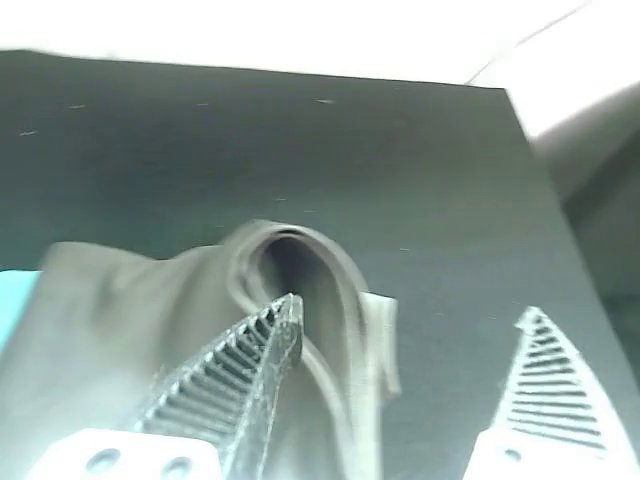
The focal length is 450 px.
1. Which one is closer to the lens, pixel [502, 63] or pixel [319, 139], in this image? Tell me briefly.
Pixel [319, 139] is the nearer one.
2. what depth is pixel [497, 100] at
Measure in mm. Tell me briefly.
That's 419 millimetres.
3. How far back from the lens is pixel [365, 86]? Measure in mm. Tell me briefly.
That's 376 millimetres.
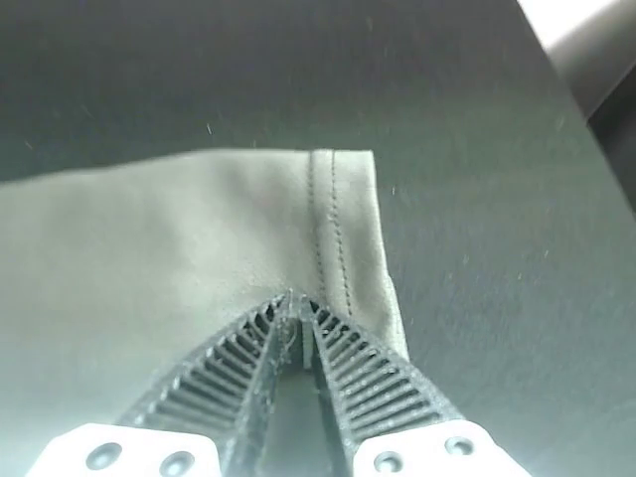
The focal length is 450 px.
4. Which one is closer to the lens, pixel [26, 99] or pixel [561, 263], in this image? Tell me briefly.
Pixel [26, 99] is the nearer one.
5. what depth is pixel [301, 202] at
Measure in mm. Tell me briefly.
That's 168 millimetres.
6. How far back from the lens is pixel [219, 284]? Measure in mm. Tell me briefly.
That's 155 millimetres.
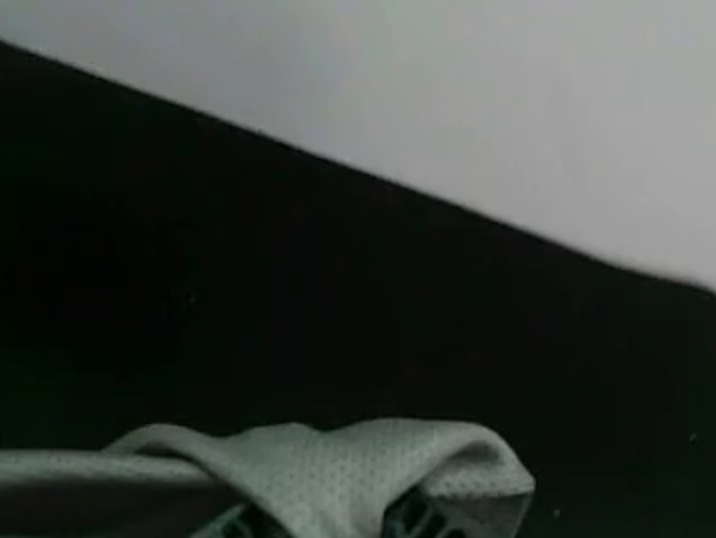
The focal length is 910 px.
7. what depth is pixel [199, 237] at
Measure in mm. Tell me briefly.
That's 349 millimetres.
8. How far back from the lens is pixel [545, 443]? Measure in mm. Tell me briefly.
That's 322 millimetres.
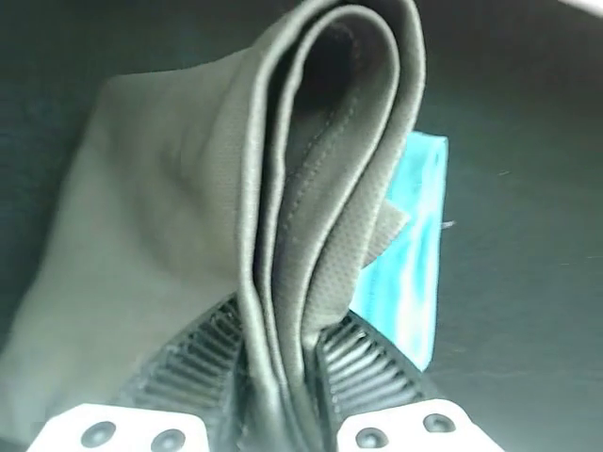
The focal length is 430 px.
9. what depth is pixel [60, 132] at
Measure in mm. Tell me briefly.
That's 227 millimetres.
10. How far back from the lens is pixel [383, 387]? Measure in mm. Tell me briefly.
That's 73 millimetres.
